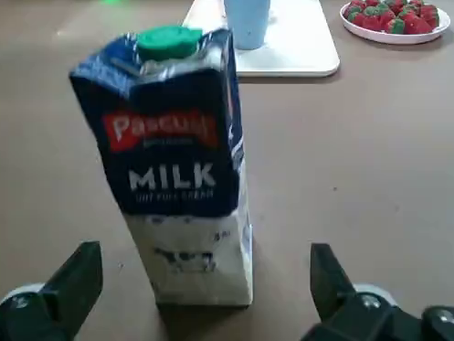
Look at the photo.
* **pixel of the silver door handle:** No silver door handle in view.
